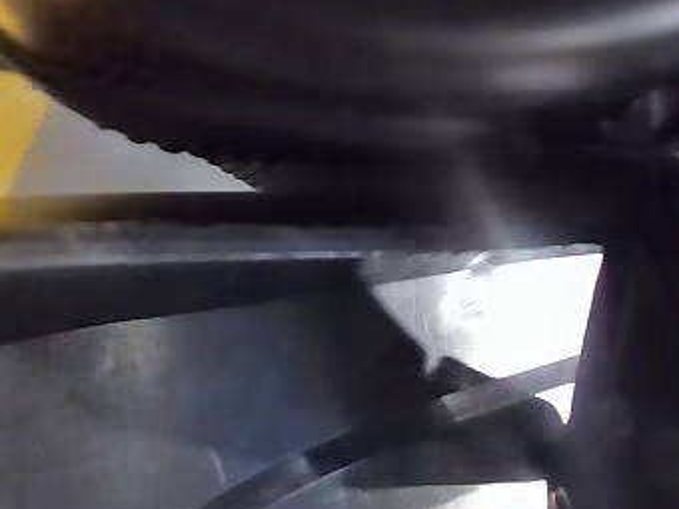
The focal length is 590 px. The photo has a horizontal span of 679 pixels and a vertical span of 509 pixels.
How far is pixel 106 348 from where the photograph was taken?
69 millimetres

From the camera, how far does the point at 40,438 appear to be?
0.069 metres

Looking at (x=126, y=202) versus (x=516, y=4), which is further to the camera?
(x=126, y=202)

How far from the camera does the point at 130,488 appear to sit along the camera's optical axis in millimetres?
73

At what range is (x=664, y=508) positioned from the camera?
54mm

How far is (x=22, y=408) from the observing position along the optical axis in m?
0.068

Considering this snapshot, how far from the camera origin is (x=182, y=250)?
0.067 metres

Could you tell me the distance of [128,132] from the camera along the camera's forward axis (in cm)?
6.9

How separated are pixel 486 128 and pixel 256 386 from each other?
0.042m

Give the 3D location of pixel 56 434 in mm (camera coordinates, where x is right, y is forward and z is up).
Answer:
(-31, 69, -20)

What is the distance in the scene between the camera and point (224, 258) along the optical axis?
68 mm

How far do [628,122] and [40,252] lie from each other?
0.056m

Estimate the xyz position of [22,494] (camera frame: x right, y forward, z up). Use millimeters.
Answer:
(-34, 69, -27)

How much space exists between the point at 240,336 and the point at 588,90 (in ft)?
0.152

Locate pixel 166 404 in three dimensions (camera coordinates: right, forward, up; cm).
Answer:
(-2.0, 7.3, -1.8)

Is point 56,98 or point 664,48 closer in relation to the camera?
point 664,48

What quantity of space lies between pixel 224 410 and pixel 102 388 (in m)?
0.014

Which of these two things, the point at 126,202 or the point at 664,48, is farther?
the point at 126,202

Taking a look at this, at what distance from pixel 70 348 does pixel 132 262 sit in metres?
0.012

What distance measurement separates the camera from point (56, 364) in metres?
0.068

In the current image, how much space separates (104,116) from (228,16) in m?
0.022
